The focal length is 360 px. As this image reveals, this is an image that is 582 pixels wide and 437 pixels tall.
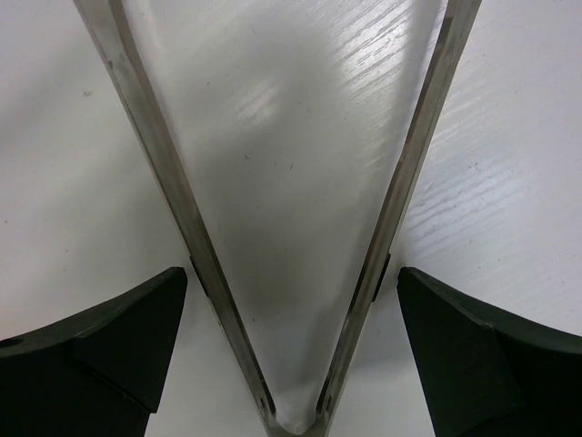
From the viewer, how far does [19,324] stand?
164mm

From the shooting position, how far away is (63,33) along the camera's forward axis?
0.121 m

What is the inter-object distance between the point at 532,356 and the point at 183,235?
12.3 centimetres

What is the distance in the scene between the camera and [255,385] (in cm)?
17.4

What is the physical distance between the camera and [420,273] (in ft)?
0.436

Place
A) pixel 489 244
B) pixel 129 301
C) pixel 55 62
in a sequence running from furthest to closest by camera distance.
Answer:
pixel 489 244
pixel 55 62
pixel 129 301

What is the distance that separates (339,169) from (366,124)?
0.019 meters

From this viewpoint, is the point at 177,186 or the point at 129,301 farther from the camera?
the point at 177,186

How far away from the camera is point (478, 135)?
13.0 centimetres

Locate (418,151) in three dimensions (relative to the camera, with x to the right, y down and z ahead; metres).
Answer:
(0.045, -0.027, 0.133)

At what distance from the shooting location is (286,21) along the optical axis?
119mm

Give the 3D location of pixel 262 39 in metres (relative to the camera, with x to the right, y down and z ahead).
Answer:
(-0.012, -0.062, 0.121)

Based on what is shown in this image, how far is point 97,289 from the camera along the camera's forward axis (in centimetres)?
15.7

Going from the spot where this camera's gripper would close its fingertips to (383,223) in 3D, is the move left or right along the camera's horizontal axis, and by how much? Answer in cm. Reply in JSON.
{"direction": "right", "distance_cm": 3.7}

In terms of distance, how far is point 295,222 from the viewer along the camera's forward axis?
0.144m

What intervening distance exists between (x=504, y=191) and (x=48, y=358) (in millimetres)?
151

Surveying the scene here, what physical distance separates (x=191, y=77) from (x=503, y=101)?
0.364 ft

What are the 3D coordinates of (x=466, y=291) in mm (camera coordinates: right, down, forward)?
(73, 30, 154)

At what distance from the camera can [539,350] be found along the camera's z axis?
0.064 m

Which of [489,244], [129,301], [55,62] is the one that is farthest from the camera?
[489,244]

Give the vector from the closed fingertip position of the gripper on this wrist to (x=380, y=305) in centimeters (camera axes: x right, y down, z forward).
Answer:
(3.9, 1.5, 0.8)

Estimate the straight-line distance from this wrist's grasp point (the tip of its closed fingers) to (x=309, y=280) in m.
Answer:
0.009

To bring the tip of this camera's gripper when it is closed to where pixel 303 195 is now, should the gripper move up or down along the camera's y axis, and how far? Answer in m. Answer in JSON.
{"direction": "up", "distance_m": 0.032}

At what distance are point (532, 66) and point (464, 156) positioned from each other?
36 millimetres

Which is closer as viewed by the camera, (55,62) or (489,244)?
(55,62)

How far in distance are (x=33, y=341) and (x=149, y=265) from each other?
3.04 inches
